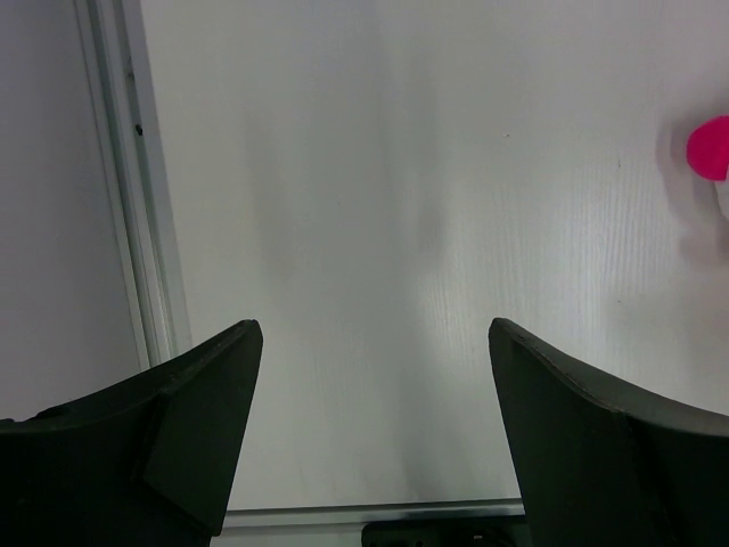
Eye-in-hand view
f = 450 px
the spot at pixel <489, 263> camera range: 13.7 in
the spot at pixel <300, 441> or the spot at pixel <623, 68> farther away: the spot at pixel <300, 441>
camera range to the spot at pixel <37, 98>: 12.8 in
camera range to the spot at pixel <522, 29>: 12.5 in
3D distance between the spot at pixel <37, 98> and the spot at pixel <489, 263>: 14.2 in
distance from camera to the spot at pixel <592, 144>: 12.9 in
